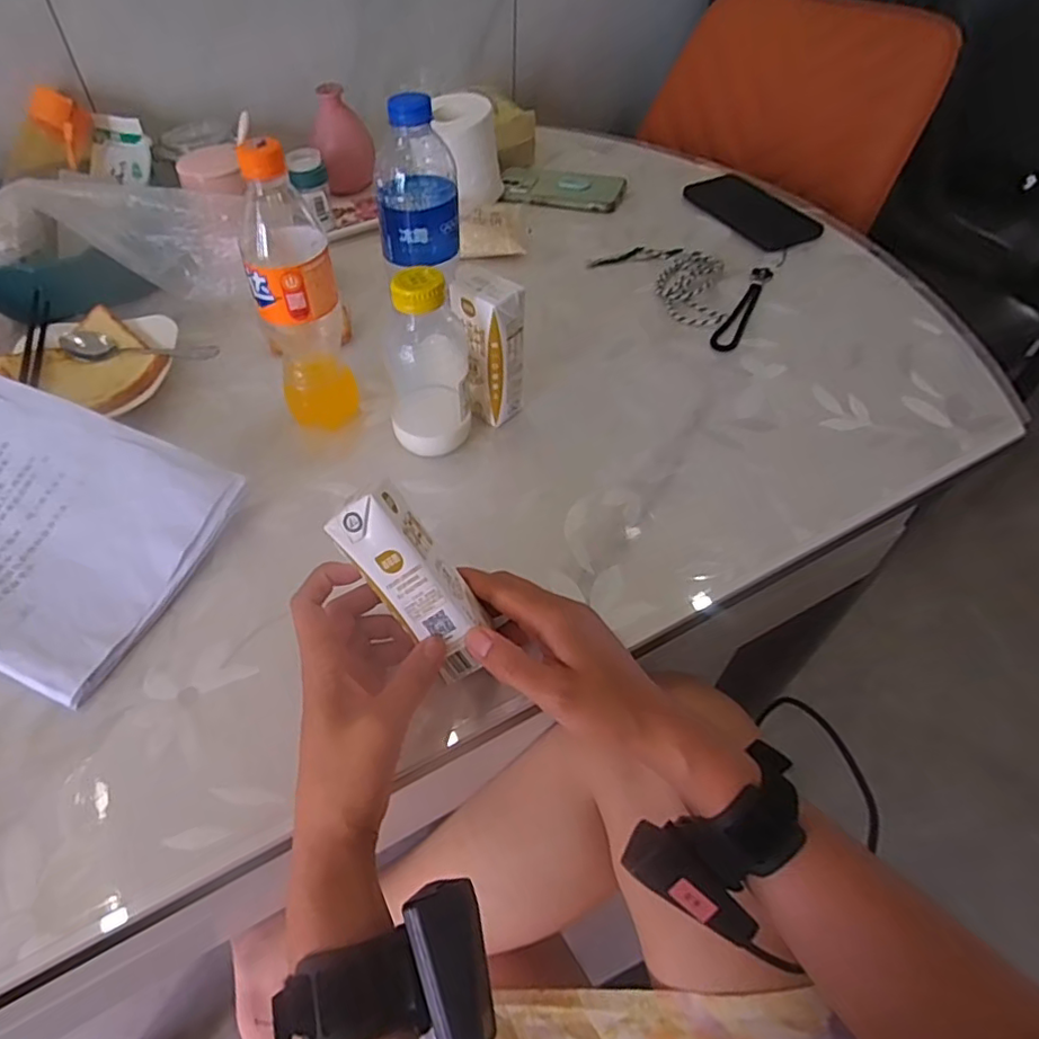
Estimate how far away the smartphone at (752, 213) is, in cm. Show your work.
Edges: (695, 182), (803, 244)
Real size parallel to the image plane: about 13.9 cm
Size in the image = sqrt((803 - 695)^2 + (244 - 182)^2) = 125 px
Focal length: about 630 px
Distance = focal length * real size / size in the image = 630 * 13.9 / 125 = 70.1 cm
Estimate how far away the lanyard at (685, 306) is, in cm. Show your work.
Edges: (587, 265), (773, 277)
Real size parallel to the image plane: about 18.8 cm
Size in the image = sqrt((773 - 587)^2 + (277 - 265)^2) = 186 px
Distance = focal length * real size / size in the image = 630 * 18.8 / 186 = 63.7 cm
